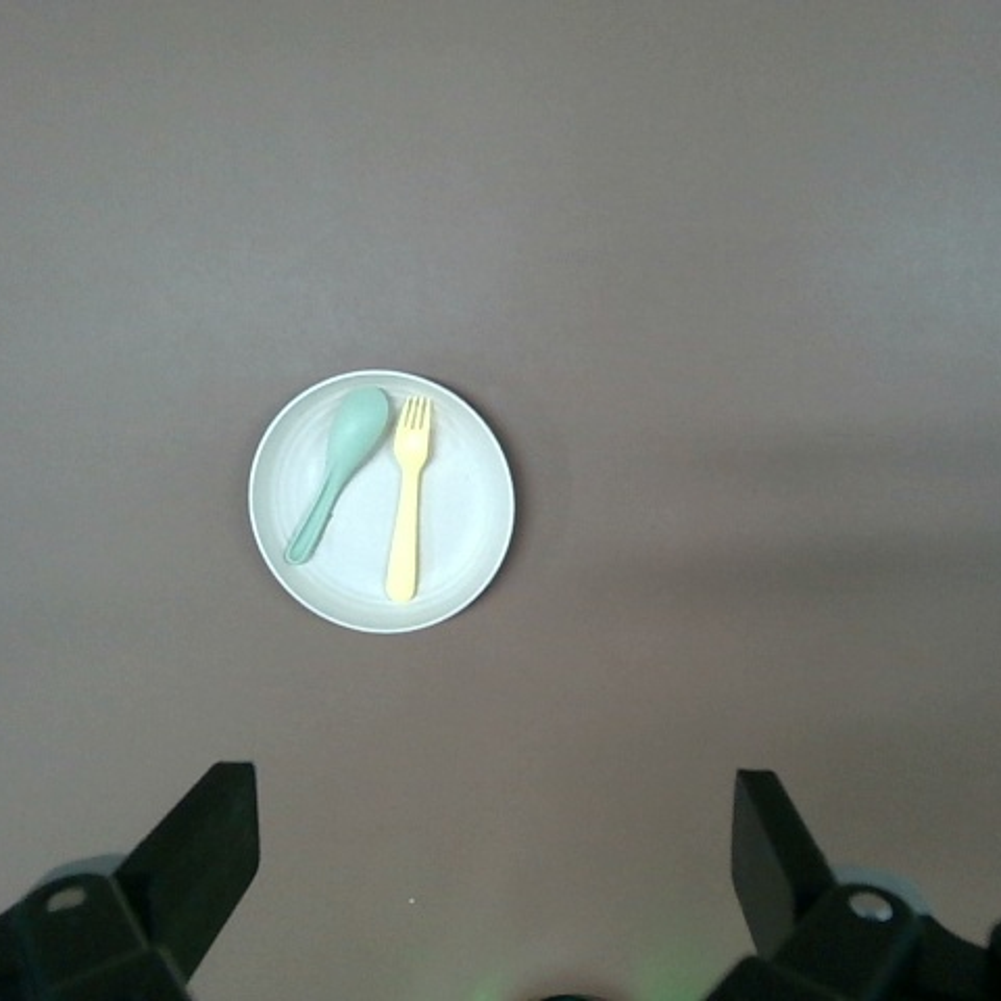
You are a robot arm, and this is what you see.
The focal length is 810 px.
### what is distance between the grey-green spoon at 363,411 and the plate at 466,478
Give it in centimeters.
9.1 centimeters or so.

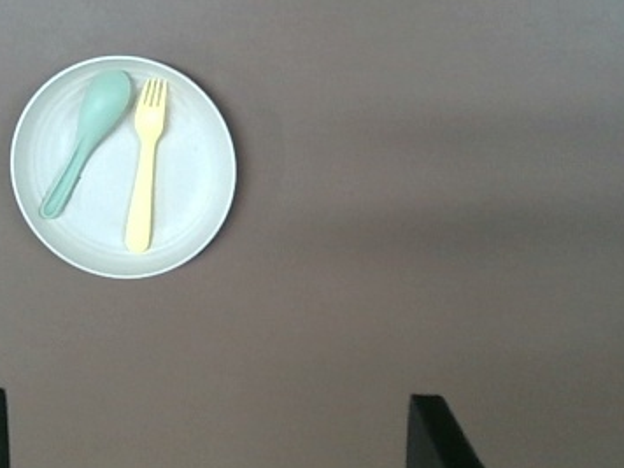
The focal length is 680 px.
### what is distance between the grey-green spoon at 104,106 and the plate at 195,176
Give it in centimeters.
10.2 centimeters or so.

